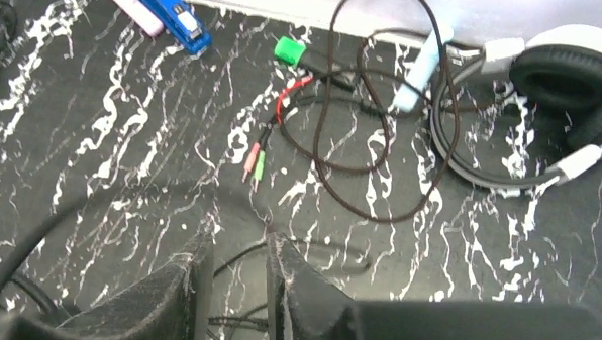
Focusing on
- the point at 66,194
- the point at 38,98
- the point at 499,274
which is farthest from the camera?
the point at 38,98

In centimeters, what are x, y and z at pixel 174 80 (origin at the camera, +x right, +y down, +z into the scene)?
(-15.8, -11.2, 53.7)

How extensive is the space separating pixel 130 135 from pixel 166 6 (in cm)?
16.3

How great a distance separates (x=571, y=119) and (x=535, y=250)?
156 mm

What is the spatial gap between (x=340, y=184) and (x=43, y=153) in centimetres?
35.6

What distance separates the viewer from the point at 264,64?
1.776 ft

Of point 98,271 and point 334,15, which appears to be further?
point 334,15

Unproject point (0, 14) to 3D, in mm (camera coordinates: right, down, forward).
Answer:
(-418, -217, 577)

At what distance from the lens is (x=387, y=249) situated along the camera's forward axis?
458 mm

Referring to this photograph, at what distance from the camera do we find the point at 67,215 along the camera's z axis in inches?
18.73

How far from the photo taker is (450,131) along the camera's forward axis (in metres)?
0.50

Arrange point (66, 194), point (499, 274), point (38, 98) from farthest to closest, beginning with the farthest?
point (38, 98), point (66, 194), point (499, 274)

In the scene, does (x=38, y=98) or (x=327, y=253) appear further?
(x=38, y=98)

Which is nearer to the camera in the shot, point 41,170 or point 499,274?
point 499,274

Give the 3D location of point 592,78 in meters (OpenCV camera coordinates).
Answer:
(0.266, -0.084, 0.430)

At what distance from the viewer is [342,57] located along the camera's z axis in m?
0.54

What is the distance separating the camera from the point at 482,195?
477mm

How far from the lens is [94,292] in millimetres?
445

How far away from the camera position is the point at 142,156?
50.0cm

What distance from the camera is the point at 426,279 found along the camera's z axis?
446 mm

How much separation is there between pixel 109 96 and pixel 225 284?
27.8 cm

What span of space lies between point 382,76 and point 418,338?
1.704 feet

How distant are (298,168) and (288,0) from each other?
0.730ft
